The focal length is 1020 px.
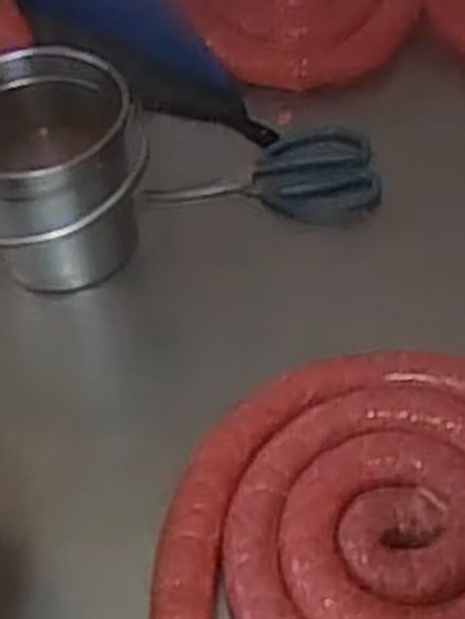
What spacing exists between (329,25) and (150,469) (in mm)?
435

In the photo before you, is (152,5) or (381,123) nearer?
(381,123)

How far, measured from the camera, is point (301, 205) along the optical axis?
2.672ft

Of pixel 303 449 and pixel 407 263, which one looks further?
pixel 407 263

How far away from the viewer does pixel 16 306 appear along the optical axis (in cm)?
76.8

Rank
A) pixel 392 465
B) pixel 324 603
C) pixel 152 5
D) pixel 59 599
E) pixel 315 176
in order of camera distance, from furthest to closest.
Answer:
pixel 152 5
pixel 315 176
pixel 59 599
pixel 392 465
pixel 324 603

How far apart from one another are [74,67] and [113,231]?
0.409 ft

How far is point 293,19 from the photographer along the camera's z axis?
93.6 cm

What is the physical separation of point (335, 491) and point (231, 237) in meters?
0.26

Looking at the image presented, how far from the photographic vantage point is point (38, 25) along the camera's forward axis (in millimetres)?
987

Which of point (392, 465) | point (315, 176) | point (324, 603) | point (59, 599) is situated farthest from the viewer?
point (315, 176)

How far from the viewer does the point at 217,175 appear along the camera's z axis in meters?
0.83

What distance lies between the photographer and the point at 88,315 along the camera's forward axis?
2.580ft

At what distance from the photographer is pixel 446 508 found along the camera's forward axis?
1.976ft

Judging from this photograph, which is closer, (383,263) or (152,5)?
(383,263)

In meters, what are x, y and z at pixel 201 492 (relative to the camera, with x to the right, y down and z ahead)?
(-0.018, 0.109, 0.613)

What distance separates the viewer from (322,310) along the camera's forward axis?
0.83 m

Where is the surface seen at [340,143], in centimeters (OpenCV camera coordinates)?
(9.3, -14.3, 86.6)

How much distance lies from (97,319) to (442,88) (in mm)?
366

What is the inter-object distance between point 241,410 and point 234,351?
0.574 ft

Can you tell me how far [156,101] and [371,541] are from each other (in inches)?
18.15

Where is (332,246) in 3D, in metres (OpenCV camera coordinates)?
(0.082, -0.052, 0.822)

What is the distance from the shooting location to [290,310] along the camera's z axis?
0.83 meters
